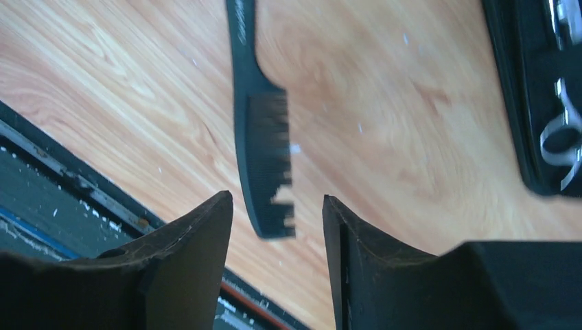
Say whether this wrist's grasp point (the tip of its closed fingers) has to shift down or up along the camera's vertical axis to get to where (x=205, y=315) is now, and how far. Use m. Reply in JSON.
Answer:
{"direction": "down", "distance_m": 0.036}

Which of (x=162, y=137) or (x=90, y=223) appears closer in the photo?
(x=162, y=137)

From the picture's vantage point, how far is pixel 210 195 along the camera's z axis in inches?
8.55

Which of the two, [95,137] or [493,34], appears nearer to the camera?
[493,34]

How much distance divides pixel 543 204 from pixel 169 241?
22.7 centimetres

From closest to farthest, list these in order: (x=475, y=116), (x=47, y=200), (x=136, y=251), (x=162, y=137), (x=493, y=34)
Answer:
(x=136, y=251) < (x=493, y=34) < (x=475, y=116) < (x=162, y=137) < (x=47, y=200)

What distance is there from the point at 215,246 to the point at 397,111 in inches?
4.95

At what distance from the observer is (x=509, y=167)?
181 mm

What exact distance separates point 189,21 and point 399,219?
18.4cm

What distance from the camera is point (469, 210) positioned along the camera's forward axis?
198 millimetres

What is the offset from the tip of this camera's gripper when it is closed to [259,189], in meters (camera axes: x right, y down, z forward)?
(-0.015, 0.000, 0.059)

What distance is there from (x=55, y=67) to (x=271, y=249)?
0.193 meters

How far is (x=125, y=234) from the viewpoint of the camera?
0.247m

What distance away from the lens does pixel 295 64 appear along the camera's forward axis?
0.167 m

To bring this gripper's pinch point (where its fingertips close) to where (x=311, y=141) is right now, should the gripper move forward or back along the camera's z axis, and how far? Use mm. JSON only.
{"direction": "forward", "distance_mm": 39}

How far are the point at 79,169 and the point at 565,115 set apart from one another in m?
0.317

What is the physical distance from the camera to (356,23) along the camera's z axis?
0.154 metres

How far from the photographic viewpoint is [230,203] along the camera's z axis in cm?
14.9

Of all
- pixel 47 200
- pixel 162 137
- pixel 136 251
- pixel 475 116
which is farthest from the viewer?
pixel 47 200

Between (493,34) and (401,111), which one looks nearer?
(493,34)

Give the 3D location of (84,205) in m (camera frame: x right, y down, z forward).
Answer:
(-0.165, 0.034, 0.237)

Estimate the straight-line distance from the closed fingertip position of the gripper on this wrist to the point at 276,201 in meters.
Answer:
0.064

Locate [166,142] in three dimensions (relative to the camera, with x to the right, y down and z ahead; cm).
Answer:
(-8.3, -1.4, 20.0)

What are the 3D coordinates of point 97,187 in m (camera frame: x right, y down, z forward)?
(-0.156, 0.020, 0.239)

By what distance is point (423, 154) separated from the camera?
184 mm

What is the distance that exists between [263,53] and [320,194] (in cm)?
9.9

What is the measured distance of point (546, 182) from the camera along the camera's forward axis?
0.169 metres
